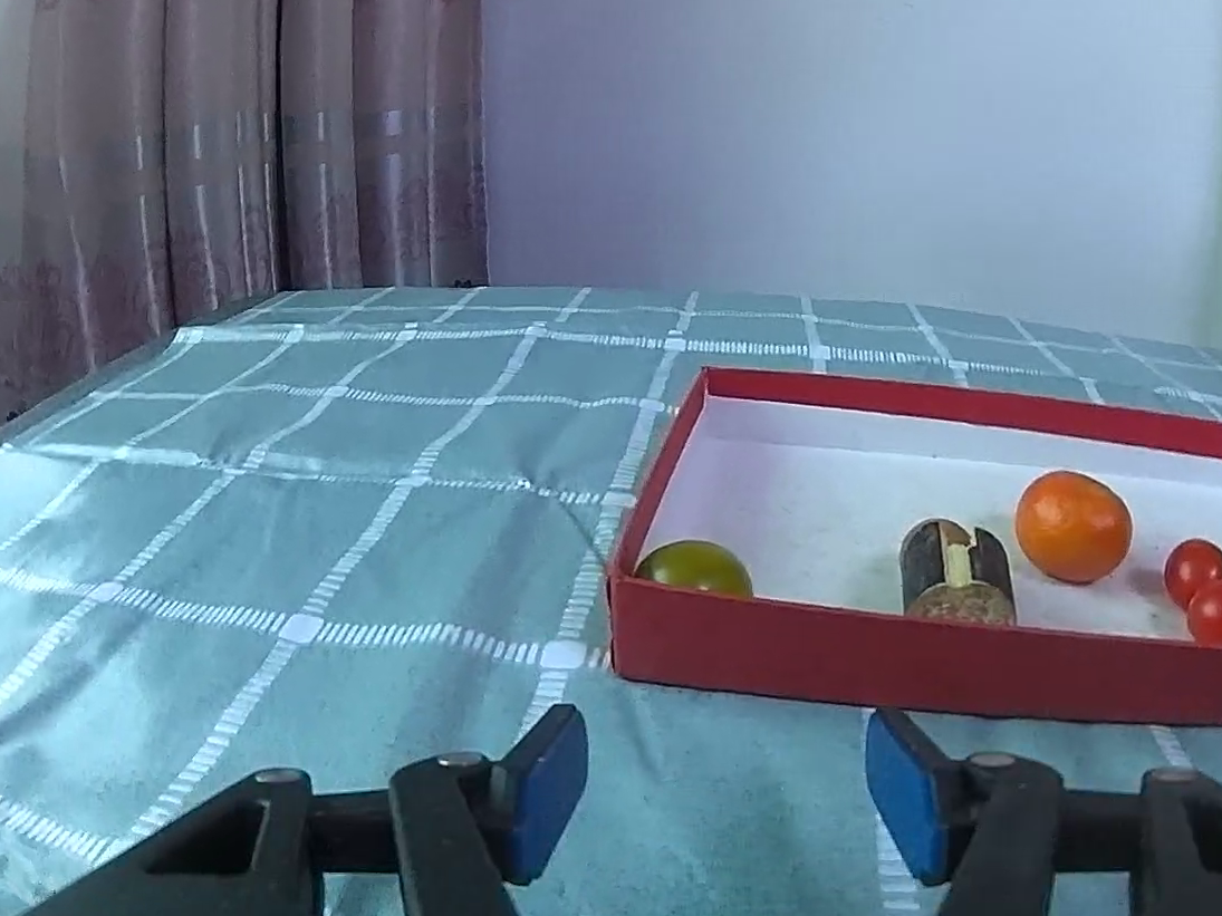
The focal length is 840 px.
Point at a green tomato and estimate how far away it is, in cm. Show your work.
Position in the image: (693, 561)
Opposite edges: (645, 556), (747, 572)
Size in the image = √((747 − 645)² + (572 − 556)²) = 103 px
Real size ≈ 2.9 cm
Distance = focal length × real size ÷ size in the image = 840 × 2.9 ÷ 103 = 23.7 cm
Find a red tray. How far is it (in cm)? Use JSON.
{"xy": [810, 475], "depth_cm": 35.3}
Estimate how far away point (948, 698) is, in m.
0.221
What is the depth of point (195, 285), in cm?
75.5
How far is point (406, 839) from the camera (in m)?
0.079
